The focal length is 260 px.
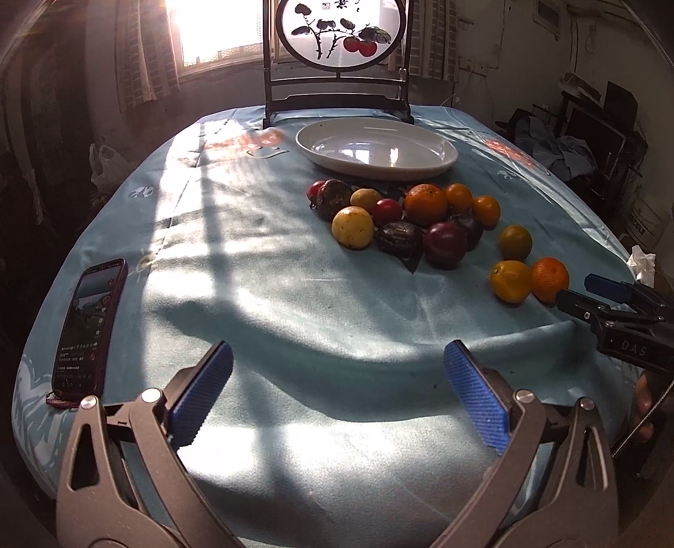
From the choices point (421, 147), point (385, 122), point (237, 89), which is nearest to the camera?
point (421, 147)

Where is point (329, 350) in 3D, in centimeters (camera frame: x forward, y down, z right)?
(14.7, 4.9, -0.4)

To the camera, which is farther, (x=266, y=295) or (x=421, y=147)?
(x=421, y=147)

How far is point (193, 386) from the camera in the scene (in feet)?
0.243

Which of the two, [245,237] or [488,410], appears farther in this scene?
[245,237]

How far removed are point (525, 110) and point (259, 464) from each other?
6.056 ft

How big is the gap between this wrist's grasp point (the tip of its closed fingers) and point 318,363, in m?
0.032

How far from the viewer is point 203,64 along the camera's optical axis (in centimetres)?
81.6

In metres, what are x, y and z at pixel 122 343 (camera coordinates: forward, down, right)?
(0.156, 0.064, -0.181)

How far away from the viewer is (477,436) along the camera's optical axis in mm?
108

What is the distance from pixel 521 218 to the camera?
28.7cm

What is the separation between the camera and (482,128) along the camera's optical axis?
0.565 metres

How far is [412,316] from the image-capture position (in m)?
0.186

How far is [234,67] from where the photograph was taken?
0.868 meters

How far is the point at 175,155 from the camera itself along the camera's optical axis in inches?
15.17

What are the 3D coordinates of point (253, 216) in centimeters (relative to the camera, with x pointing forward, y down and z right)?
(26.9, -5.6, -9.1)

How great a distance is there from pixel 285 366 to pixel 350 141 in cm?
39.3

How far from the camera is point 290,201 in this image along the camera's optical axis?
0.950ft

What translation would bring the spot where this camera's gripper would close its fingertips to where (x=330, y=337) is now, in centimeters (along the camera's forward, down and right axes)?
(2.8, 0.9, -0.4)

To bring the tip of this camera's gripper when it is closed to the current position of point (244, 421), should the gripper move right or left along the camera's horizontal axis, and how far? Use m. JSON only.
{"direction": "left", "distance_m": 0.056}

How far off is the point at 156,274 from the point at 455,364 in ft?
0.834

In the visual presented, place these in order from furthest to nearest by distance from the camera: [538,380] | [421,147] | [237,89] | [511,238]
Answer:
[237,89], [421,147], [511,238], [538,380]

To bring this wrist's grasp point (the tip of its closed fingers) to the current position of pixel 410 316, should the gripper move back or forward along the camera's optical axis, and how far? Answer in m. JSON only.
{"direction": "forward", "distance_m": 0.056}

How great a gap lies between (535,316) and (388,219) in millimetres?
171

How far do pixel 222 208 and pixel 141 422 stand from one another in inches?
10.50

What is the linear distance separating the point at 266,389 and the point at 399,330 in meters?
0.100
